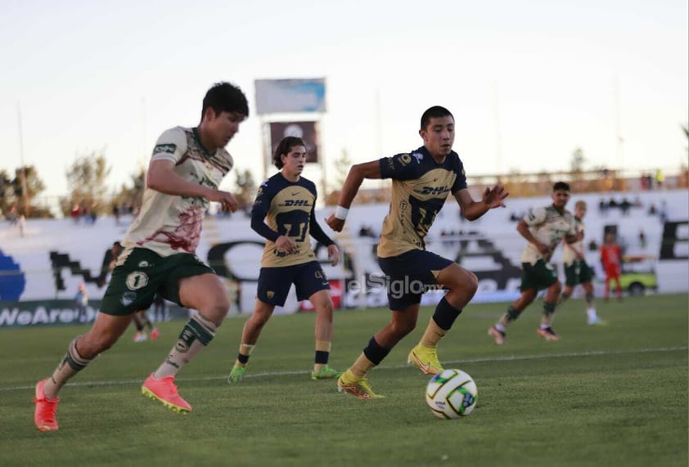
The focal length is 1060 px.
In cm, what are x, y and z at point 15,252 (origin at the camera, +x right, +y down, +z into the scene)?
(-1395, 80, 4500)

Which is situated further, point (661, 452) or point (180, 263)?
point (180, 263)

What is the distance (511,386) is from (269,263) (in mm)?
3173

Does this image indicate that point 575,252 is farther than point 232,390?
Yes

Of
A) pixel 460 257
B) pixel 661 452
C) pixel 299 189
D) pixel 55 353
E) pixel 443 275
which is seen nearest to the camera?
pixel 661 452

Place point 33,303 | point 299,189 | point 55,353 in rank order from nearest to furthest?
point 299,189 → point 55,353 → point 33,303

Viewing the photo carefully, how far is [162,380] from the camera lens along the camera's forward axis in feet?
22.4

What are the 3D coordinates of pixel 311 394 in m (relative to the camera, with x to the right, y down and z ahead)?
(-0.28, 1.35, 8.90)

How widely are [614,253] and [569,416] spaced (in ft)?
94.2

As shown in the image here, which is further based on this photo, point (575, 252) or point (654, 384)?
point (575, 252)

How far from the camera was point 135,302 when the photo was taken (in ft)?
22.1

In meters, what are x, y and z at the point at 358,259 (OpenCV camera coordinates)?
(0.52, 0.95, 38.38)

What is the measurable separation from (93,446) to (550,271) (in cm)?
1036

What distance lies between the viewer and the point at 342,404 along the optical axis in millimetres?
8008

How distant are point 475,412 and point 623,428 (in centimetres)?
122

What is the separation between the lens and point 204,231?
46.5m

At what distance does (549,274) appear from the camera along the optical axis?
15508 millimetres

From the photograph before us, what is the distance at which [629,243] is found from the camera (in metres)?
41.3

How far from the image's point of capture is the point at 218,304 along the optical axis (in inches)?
267

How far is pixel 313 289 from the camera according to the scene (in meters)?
10.9

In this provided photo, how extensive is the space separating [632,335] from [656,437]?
440 inches

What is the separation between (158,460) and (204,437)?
801 mm

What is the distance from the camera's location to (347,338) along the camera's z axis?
18844mm
